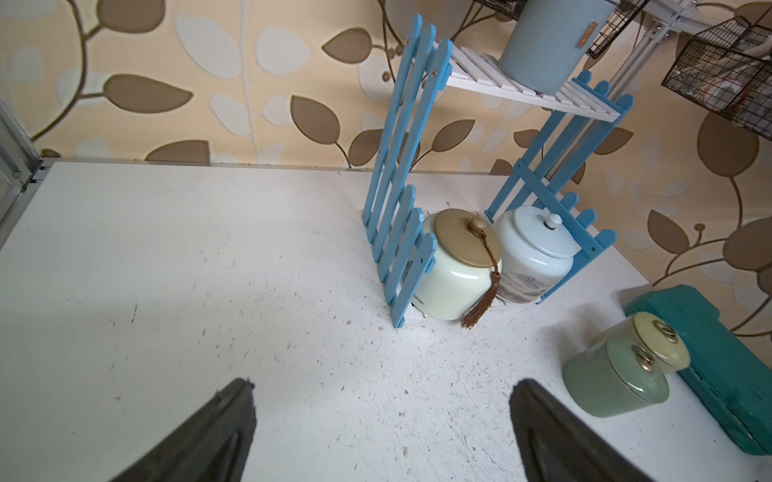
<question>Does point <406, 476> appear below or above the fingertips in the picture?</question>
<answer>Point <406, 476> appears below the fingertips in the picture.</answer>
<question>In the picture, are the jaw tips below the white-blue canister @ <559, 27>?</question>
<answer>Yes.</answer>
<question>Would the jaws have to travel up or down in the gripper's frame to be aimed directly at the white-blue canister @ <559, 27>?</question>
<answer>Move up.</answer>
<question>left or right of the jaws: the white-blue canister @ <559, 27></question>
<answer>Right, I think.</answer>
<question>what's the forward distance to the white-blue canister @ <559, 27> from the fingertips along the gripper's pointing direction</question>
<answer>0.258 meters forward.</answer>
